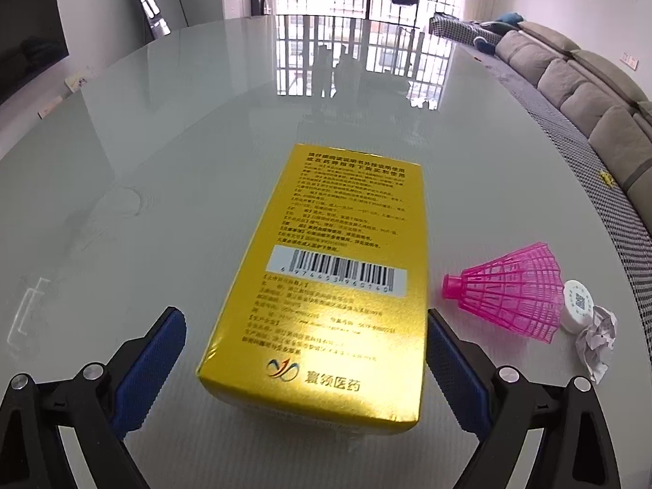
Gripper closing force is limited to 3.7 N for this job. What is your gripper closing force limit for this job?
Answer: My gripper closing force limit is 3.7 N.
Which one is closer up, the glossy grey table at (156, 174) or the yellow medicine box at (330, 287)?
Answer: The yellow medicine box
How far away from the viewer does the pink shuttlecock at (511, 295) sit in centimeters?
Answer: 13.6 cm
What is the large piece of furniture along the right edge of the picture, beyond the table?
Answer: A sofa
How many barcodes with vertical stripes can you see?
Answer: There is one striped barcode.
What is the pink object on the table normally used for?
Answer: Playing badminton
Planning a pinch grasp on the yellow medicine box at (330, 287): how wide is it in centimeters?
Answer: 6.9 cm
